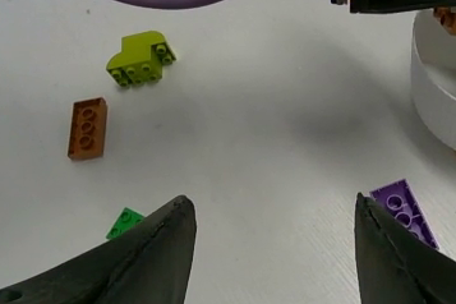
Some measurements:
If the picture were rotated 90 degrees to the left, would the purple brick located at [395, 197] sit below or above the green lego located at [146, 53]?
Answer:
above
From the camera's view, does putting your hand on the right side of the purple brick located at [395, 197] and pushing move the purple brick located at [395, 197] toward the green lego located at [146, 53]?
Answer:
yes
